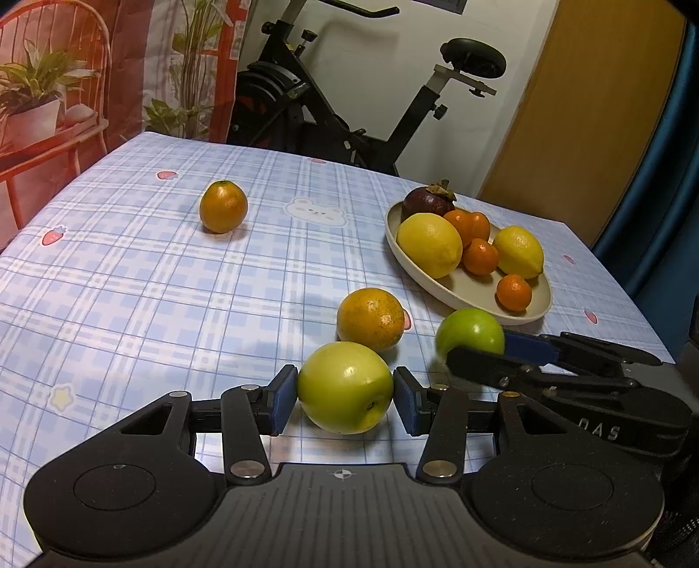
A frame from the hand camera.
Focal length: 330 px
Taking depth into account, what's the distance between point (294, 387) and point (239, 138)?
122.8 centimeters
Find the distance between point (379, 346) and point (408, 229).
12.0 centimeters
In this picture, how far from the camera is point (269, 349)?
19.9 centimeters
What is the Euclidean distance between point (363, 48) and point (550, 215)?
97.4 centimeters
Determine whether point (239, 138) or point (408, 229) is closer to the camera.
Point (408, 229)
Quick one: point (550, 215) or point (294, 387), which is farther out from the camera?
Point (550, 215)
